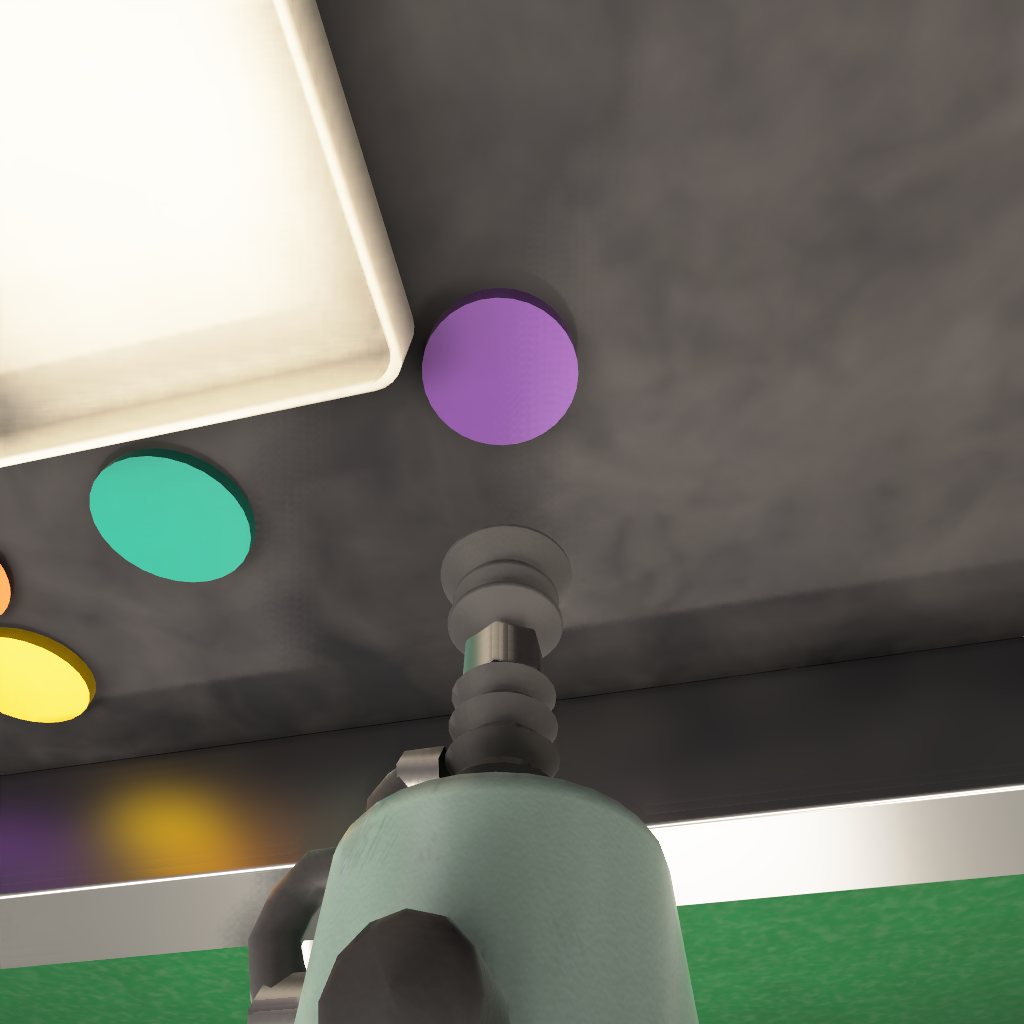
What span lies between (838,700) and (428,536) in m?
0.17

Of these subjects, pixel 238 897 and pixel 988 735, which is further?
pixel 238 897

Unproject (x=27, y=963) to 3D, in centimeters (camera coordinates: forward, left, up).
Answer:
(29.0, 21.5, -20.0)

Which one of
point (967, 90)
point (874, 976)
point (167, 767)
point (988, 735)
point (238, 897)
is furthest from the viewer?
point (874, 976)

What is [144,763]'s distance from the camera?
0.30 m

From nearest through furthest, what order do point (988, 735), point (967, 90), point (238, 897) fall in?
point (967, 90) → point (988, 735) → point (238, 897)

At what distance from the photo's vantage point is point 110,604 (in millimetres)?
247

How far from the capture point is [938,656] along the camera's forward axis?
0.829 ft

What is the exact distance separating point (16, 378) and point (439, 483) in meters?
0.13

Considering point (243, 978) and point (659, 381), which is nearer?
point (659, 381)

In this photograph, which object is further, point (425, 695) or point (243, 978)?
point (243, 978)

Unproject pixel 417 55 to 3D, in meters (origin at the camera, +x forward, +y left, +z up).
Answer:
(0.149, 0.022, 0.104)

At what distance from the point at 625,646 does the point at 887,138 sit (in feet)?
0.59

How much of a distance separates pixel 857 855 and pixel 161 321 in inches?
11.27

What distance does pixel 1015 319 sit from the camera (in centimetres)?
18.3

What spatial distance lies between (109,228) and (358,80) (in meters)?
0.07

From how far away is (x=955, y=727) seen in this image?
0.23 metres

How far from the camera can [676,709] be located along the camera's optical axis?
25.9 centimetres

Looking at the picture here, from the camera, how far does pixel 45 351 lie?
0.19 m

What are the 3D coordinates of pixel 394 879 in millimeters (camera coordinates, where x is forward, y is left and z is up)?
(61, 11, -34)

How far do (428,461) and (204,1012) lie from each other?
339.7cm

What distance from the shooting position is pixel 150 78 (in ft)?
0.49

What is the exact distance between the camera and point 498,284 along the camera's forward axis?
17.8 cm
